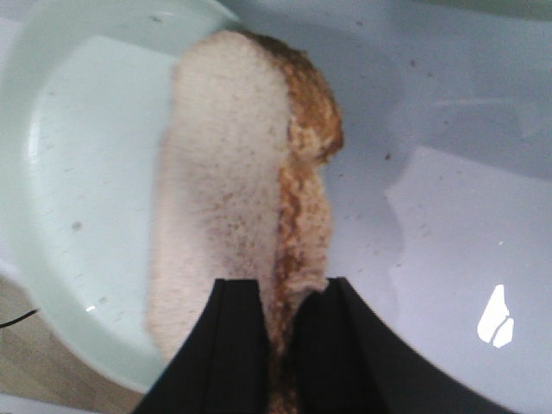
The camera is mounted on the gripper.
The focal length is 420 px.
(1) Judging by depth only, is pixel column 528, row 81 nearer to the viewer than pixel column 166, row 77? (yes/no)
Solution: Yes
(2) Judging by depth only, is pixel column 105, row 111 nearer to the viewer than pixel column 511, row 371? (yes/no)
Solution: No
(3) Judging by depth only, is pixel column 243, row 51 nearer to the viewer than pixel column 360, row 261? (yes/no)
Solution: Yes
